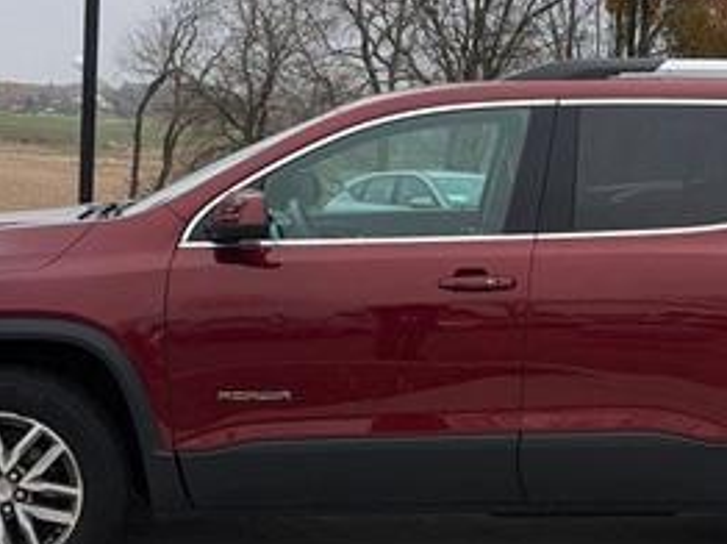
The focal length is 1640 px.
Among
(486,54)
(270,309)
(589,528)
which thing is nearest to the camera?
(270,309)

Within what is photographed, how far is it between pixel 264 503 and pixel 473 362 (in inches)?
33.9

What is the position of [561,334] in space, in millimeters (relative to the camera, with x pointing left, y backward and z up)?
(-673, -5540, -211)

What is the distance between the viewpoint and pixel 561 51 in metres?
27.8

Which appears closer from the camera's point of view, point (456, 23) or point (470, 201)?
point (470, 201)

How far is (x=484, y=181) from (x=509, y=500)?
1.13 meters

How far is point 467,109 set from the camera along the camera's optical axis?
19.1 feet

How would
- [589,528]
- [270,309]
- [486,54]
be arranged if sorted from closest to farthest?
[270,309] → [589,528] → [486,54]

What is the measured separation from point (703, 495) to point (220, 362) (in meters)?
1.72

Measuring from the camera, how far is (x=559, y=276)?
5572 millimetres

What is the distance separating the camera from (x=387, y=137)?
581 centimetres

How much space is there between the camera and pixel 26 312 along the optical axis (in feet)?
18.2

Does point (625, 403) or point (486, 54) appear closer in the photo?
point (625, 403)

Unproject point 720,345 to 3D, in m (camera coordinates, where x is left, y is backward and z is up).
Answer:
(-1.22, -5.53, -0.25)

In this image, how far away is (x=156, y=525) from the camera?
6695mm

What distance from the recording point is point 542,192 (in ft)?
18.7

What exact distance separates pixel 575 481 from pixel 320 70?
24055mm

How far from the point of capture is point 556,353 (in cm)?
554

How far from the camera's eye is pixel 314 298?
5547 mm

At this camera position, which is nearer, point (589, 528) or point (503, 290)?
point (503, 290)

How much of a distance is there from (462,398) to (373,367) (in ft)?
1.05

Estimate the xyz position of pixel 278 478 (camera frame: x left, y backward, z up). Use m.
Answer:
(0.29, -5.58, -0.70)

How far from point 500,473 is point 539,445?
0.54 ft
